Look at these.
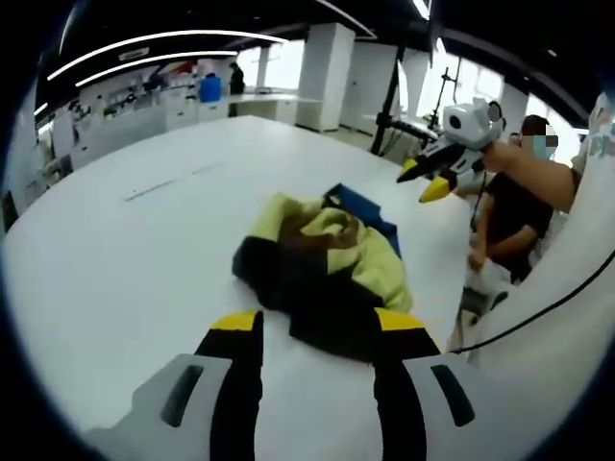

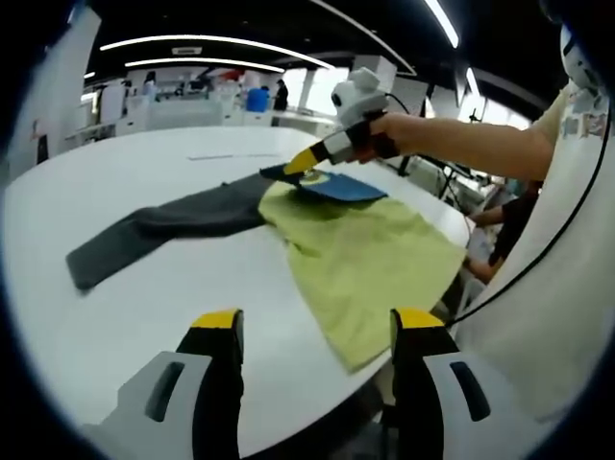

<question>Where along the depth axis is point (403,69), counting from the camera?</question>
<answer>342.4 cm</answer>
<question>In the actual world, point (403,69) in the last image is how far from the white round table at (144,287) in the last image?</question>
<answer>552.5 cm</answer>
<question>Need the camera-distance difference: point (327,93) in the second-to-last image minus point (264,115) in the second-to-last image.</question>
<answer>79.7 cm</answer>
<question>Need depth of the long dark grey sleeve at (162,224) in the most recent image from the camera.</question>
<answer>21.4 cm</answer>
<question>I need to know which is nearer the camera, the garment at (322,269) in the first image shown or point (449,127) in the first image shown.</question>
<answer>the garment at (322,269) in the first image shown</answer>
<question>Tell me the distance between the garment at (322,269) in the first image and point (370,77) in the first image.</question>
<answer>504.5 cm</answer>
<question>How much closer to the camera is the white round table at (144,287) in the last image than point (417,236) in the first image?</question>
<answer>18.7 cm</answer>
